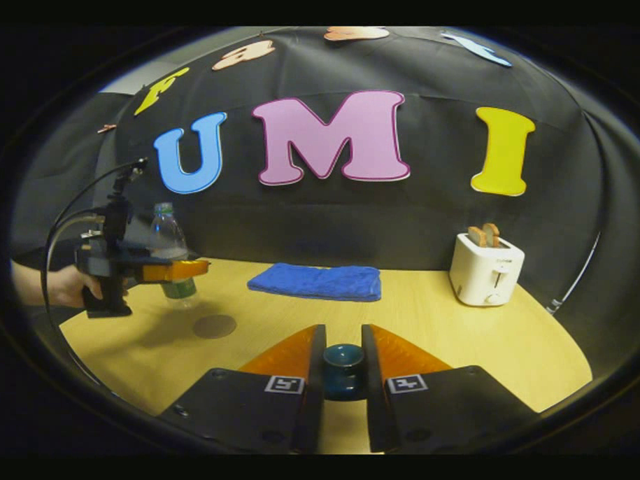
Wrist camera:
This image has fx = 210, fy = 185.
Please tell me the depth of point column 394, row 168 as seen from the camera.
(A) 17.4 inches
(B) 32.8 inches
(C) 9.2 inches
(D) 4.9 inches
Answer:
A
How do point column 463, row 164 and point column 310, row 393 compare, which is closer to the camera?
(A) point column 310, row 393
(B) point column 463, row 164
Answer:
A
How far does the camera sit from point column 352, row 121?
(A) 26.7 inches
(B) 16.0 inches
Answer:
B
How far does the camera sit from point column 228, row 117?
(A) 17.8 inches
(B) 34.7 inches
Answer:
A
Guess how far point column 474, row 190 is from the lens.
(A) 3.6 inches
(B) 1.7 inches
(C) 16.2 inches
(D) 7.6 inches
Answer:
C
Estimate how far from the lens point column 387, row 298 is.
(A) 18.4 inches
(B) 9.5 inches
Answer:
A
